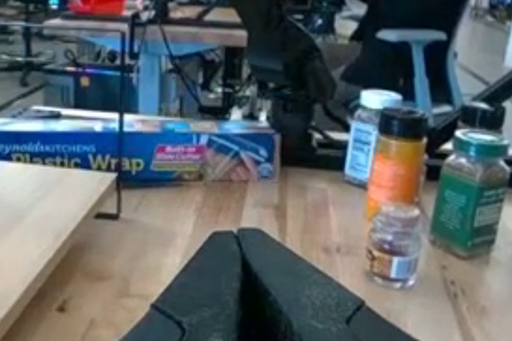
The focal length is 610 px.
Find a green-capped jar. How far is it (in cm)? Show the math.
Position in the image: (475, 175)
Opposite edges: (458, 254), (484, 132)
Size in pixels = √((484 - 458)² + (254 - 132)²) = 125 px
Actual size ≈ 11.1 cm
Depth = focal length · actual size / size in pixels = 610 · 11.1 / 125 = 54.2 cm
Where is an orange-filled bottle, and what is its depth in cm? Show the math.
Position in the image: (400, 158)
Opposite edges: (373, 161), (423, 169)
Size in pixels = √((423 - 373)² + (169 - 161)²) = 51 px
Actual size ≈ 4.7 cm
Depth = focal length · actual size / size in pixels = 610 · 4.7 / 51 = 56.2 cm
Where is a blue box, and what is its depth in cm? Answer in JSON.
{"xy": [179, 148], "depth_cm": 68.2}
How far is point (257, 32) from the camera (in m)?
0.677
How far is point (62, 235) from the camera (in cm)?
44.9
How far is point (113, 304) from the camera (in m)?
0.447
